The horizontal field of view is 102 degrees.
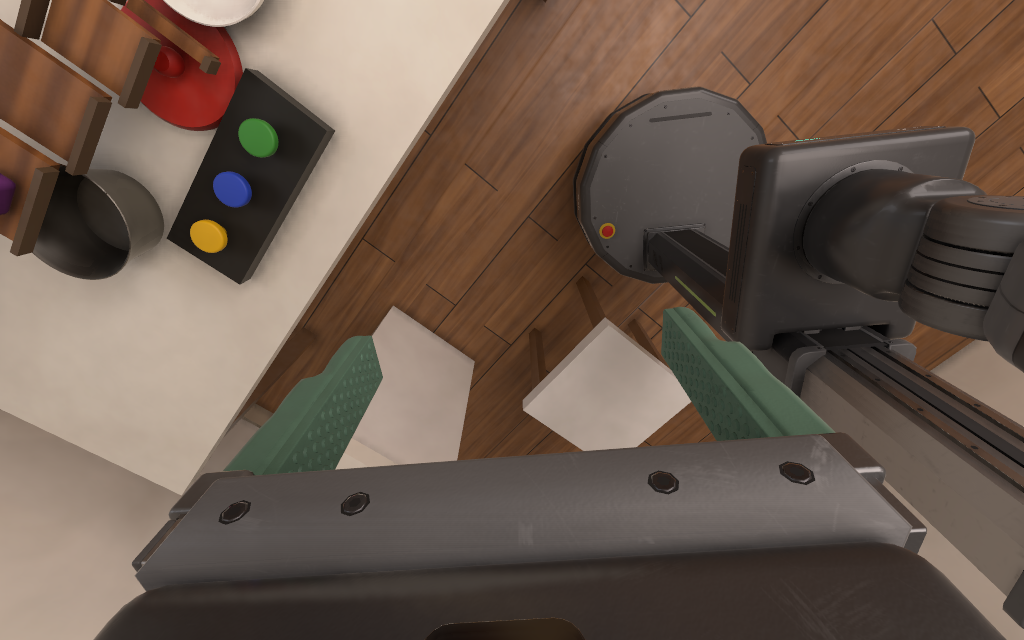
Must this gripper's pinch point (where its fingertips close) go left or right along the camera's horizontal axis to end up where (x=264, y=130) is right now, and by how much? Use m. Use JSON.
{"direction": "left", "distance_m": 0.384}

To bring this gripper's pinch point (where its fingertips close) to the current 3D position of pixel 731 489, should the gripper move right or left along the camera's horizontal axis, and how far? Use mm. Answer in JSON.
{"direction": "right", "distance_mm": 32}

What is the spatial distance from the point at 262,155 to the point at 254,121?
0.159 ft

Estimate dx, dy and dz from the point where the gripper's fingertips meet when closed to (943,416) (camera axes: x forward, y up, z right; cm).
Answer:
(29.1, -9.5, 46.7)

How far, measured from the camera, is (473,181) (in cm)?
144.8

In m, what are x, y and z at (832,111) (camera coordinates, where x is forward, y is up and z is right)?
(1.347, 0.671, 1.032)

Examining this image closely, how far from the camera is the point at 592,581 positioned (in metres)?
0.053

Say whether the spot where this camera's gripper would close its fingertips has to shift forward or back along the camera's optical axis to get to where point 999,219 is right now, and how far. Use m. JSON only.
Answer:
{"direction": "forward", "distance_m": 0.188}

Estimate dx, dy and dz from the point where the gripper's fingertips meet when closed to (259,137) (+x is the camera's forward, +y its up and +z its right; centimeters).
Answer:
(48.6, 29.3, -39.4)

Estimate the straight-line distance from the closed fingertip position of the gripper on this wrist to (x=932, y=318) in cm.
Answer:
47.3

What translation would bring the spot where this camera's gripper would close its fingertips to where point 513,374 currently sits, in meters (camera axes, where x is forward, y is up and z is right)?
(1.609, -0.221, 0.004)

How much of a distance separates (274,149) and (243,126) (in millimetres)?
50

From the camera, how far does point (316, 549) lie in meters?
0.062

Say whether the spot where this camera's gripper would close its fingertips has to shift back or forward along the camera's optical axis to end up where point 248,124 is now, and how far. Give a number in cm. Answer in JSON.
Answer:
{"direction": "forward", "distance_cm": 47.8}

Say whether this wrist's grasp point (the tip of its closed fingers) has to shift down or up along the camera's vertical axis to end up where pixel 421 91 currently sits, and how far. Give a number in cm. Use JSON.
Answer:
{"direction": "up", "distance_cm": 38.2}

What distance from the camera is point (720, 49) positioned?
1280 mm

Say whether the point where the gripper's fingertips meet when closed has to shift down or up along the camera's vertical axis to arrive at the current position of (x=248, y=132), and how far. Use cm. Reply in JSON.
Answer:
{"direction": "up", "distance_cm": 29.9}

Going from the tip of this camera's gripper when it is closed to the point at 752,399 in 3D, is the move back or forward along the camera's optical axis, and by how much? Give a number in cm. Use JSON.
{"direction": "back", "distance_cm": 6.0}

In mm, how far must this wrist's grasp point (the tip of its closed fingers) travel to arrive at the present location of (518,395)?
1683

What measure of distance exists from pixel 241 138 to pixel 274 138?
5.0 cm
